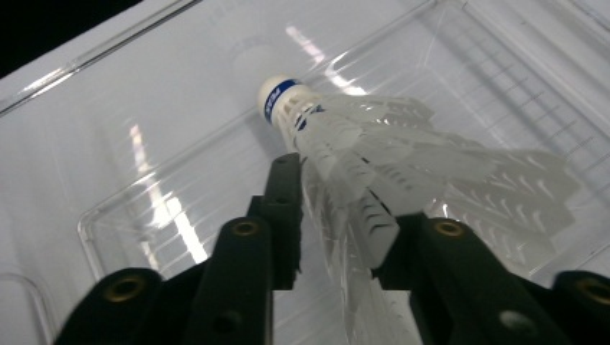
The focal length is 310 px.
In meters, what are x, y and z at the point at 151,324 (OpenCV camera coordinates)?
(-0.026, 0.026, 0.053)

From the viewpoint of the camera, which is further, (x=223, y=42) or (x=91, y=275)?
(x=223, y=42)

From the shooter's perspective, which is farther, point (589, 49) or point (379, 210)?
point (589, 49)

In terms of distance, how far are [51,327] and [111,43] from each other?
0.172 metres

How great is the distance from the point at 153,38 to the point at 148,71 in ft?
0.085

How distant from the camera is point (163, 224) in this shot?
163 mm

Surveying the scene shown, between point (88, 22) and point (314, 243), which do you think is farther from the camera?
point (88, 22)

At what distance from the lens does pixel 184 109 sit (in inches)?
7.24

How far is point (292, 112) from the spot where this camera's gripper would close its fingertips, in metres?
0.035

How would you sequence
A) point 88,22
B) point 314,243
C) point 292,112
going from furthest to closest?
1. point 88,22
2. point 314,243
3. point 292,112

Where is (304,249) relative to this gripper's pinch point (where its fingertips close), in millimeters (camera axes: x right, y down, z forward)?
(-9, 31, 38)

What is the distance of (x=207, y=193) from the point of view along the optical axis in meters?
0.166

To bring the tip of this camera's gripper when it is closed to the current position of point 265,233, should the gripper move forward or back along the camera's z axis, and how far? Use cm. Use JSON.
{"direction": "back", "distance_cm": 4.4}

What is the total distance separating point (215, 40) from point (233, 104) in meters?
0.049

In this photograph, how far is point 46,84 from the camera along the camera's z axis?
204mm

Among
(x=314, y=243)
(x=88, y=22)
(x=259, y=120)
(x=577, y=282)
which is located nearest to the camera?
(x=577, y=282)

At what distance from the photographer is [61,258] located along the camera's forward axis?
0.539 ft

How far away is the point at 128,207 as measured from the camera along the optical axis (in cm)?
16.8

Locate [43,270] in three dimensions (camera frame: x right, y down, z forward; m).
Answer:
(-0.137, 0.052, 0.163)

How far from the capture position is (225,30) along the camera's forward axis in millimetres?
199

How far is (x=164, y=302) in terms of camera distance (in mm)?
59

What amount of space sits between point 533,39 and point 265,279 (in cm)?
20.1

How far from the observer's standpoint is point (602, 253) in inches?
5.42

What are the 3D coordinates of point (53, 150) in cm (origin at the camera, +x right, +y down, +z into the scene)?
(-15.0, -1.3, 18.6)

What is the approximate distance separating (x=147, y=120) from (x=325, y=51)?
114 millimetres

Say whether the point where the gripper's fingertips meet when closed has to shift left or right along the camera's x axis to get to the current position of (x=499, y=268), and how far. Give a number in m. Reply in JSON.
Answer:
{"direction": "right", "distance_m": 0.029}

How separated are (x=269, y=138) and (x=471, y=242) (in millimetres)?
123
